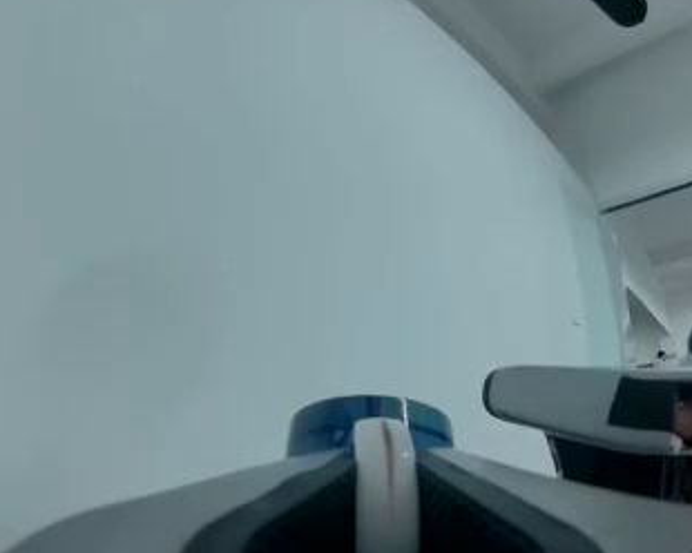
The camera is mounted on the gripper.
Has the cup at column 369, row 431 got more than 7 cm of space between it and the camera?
yep
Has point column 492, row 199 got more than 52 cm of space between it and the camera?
yep
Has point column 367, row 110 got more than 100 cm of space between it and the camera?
nope
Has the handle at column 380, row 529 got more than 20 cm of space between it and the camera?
nope
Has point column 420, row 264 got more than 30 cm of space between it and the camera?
yep
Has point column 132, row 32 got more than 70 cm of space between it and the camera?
nope
